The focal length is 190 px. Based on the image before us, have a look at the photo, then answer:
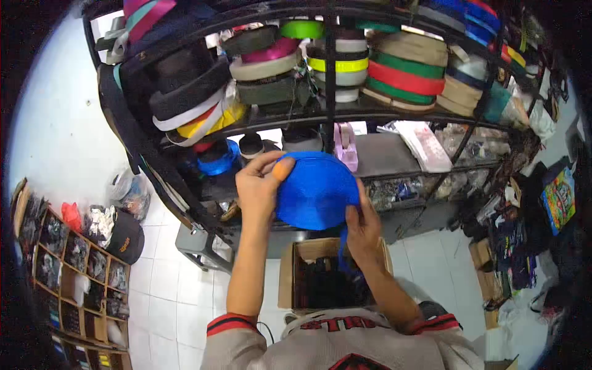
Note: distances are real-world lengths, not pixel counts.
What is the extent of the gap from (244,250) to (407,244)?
154.4cm

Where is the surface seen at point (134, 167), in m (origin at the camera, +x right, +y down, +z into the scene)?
(-0.548, -0.074, 0.446)

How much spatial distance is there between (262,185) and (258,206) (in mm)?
31

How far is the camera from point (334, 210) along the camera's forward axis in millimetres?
298

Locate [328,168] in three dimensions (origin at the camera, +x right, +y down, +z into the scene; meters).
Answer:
(0.042, -0.032, 0.278)

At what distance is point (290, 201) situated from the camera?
0.967 ft

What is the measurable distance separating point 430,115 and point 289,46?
46.3cm

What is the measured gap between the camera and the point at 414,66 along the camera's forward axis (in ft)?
1.137

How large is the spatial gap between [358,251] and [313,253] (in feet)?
1.910

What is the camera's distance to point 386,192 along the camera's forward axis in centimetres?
78.9

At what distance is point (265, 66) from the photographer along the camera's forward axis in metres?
0.334

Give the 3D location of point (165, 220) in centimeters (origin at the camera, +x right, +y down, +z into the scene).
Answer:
(-154.8, 35.4, 175.6)

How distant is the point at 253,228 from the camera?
267 mm

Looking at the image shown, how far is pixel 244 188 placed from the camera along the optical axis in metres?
0.270

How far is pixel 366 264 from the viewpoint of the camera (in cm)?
31.3

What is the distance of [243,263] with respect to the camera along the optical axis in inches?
11.04
